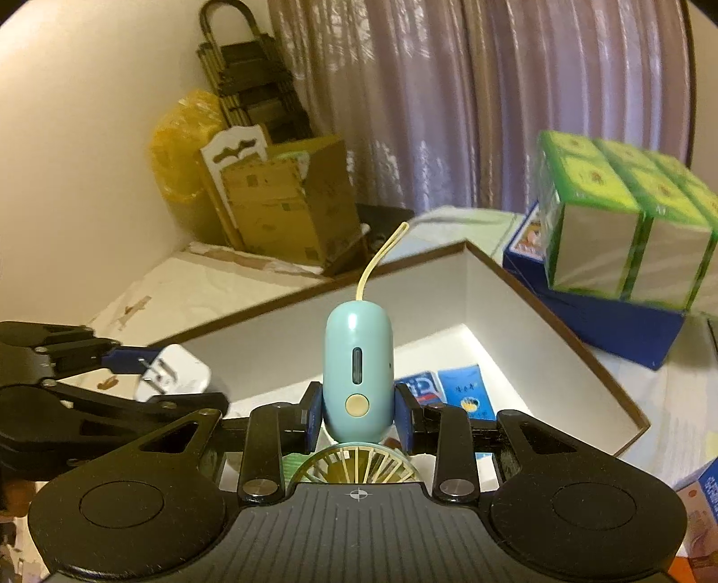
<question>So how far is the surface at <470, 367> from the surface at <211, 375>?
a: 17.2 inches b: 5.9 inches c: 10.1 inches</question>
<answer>c</answer>
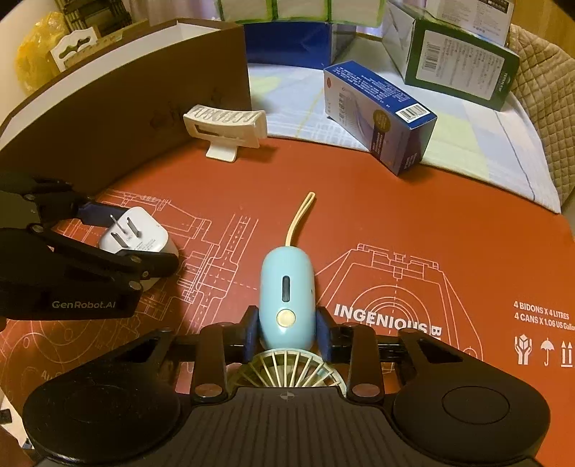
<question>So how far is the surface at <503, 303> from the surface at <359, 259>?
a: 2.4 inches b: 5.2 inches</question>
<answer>b</answer>
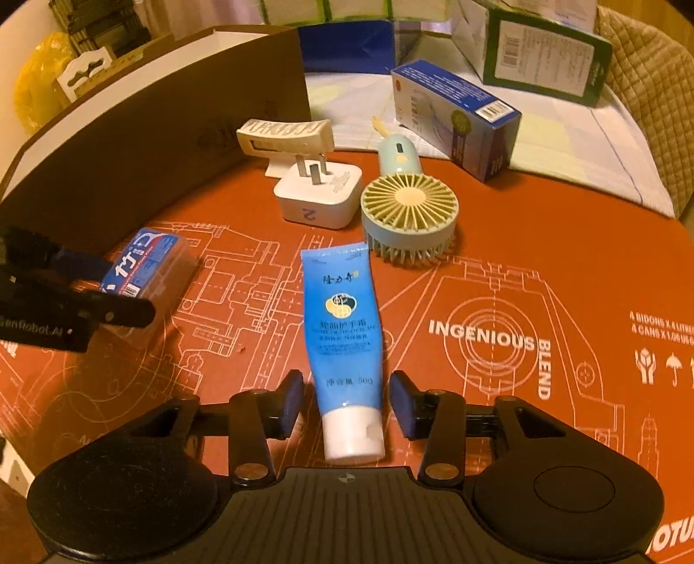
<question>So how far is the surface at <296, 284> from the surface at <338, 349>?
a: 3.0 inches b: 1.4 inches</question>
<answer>a</answer>
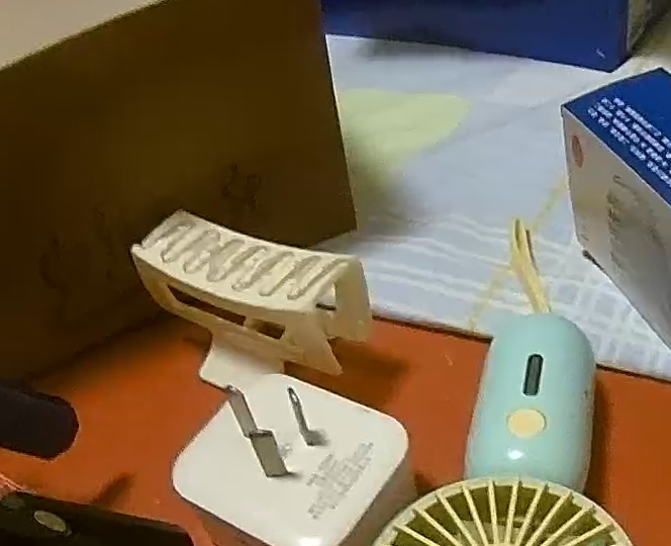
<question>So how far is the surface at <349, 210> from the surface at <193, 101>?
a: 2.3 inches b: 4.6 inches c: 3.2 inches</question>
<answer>c</answer>
